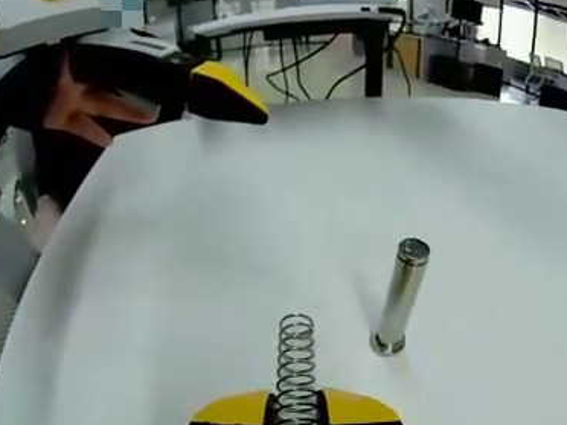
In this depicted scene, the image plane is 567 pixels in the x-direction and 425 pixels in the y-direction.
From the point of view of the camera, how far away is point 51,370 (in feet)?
0.41

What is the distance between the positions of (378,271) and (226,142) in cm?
24.9

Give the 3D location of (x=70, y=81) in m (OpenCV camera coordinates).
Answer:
(-0.143, -0.094, 0.172)

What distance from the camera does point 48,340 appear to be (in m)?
0.14

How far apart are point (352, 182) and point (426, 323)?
5.72 inches

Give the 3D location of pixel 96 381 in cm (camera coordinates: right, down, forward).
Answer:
(-9.1, 7.9, 12.1)

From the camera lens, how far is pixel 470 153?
315mm

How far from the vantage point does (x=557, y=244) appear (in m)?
0.18

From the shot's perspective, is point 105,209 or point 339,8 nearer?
point 105,209

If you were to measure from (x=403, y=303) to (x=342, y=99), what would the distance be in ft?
1.47

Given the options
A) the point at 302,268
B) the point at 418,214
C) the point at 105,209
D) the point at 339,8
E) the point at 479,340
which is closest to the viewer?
the point at 479,340

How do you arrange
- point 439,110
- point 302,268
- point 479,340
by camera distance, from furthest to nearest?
point 439,110
point 302,268
point 479,340

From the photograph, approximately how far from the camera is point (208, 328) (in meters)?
0.15

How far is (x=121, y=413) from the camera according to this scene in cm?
10.8

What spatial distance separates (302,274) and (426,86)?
4808 millimetres

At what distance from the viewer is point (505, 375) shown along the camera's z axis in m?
0.11

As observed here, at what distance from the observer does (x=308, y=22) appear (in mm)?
325

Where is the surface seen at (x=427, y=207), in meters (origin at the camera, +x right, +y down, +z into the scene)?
(0.108, -0.005, 0.226)

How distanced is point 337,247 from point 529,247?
0.472 ft

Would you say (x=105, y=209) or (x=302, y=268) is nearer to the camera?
(x=302, y=268)

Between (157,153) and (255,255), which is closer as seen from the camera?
(255,255)

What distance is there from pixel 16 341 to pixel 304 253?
195mm

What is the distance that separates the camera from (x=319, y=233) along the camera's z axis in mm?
207
